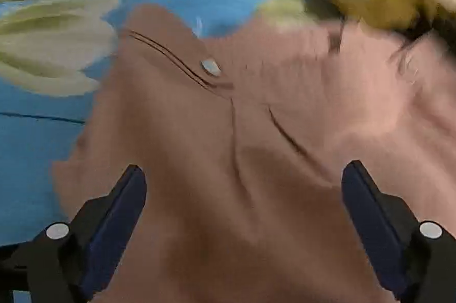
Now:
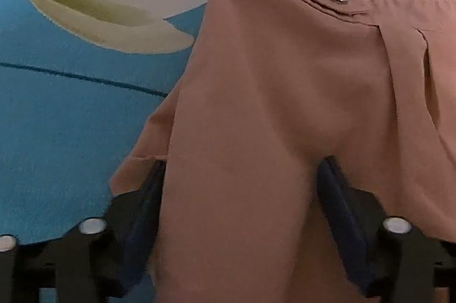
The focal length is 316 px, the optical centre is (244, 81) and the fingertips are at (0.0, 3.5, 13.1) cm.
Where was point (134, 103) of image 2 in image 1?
[64, 131]
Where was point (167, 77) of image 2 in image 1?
[84, 111]
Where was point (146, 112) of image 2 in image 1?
[73, 136]
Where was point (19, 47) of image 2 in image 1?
out of view
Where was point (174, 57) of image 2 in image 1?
[89, 97]
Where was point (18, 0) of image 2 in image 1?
out of view
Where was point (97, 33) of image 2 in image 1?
[35, 85]
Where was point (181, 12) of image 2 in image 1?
[92, 63]
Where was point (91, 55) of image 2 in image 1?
[32, 100]
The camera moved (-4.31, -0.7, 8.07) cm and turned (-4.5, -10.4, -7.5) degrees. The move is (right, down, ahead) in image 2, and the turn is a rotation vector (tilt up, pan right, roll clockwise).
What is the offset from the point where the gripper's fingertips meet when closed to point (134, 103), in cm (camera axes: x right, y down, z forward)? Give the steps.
Same point in image 1: (64, 131)
Lens distortion: too large to triangulate
Depth by eye ~ 14.8 cm
Right of the camera ~ -5.4 cm
Down from the camera ~ 1.1 cm
From the fingertips = (right, down, depth) - fingertips = (-5.4, 1.1, 14.8) - (0.0, 3.5, 13.1) = (-5.4, -2.4, 1.7) cm
Is that point where the fingertips would close? no
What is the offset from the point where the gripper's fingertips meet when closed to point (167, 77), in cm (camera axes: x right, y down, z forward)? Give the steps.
Same point in image 1: (84, 111)
Lens distortion: too large to triangulate
Depth by eye ~ 16.1 cm
Right of the camera = (x - centre x) * depth / focal length = (167 - 244) * 16.1 / 316 = -3.9 cm
Down from the camera = (y - centre y) * depth / focal length = (77 - 81) * 16.1 / 316 = -0.2 cm
From the fingertips = (right, down, depth) - fingertips = (-3.9, -0.2, 16.1) - (0.0, 3.5, 13.1) = (-3.9, -3.7, 3.0) cm
Is that point where the fingertips would close? no
